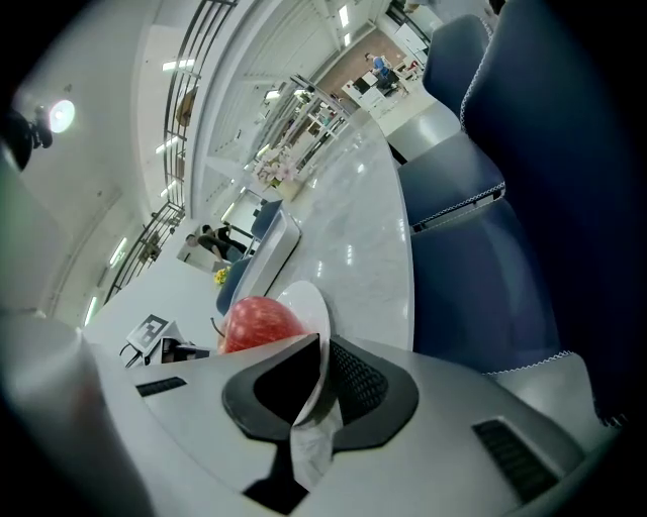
Camera-to-spot at pixel (331, 257) range (metres)? Format: JSON Answer: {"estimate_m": 0.171}
What depth does the camera see the spot at pixel (400, 252) at (metres)? Format: JSON Answer: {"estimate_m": 0.101}
What depth would a depth sensor at the camera report for the spot at pixel (239, 299) (metres)? Format: JSON Answer: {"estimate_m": 0.500}
Could you estimate how far the spot at pixel (229, 137) is from the camera (metres)? Format: JSON Answer: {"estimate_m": 2.900}
Which is nearer to us in this shot, the spot at pixel (219, 178) or the spot at pixel (454, 198)? Format: JSON Answer: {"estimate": "spot at pixel (454, 198)"}
Q: distance between the spot at pixel (338, 251) and the spot at pixel (454, 198) (metres)? Format: JSON Answer: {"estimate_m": 0.452}
Distance of the spot at pixel (338, 251) from camera < 0.35 metres? Format: JSON Answer: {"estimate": true}
